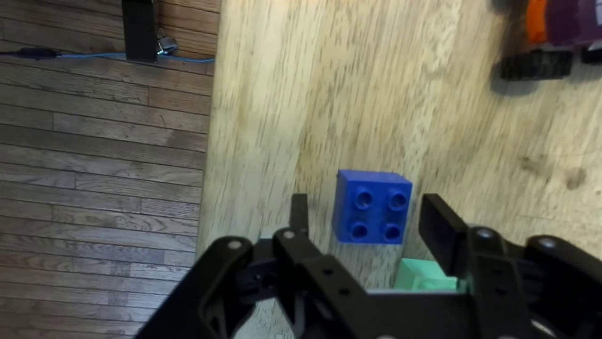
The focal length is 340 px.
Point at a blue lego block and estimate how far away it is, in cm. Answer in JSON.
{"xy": [371, 206], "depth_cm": 16.2}
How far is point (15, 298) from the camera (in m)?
1.17
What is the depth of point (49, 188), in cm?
107.7
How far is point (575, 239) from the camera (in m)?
0.20
